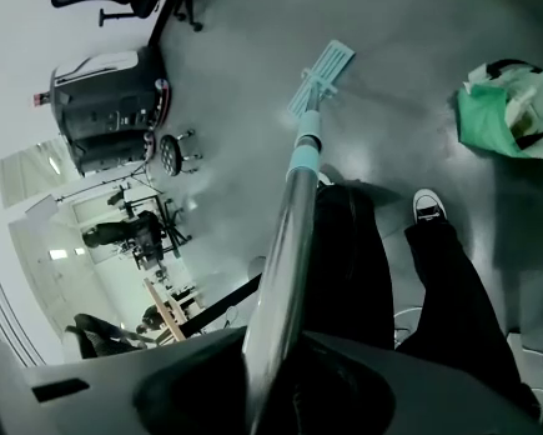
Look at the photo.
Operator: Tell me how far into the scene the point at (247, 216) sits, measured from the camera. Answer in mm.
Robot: 1274
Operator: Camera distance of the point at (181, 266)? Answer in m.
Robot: 3.232
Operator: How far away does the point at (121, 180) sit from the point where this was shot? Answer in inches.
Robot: 88.1
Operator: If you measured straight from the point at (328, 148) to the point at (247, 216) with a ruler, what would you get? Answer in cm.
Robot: 71.8
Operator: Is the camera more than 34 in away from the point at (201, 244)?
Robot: yes
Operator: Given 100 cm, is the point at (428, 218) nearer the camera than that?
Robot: yes
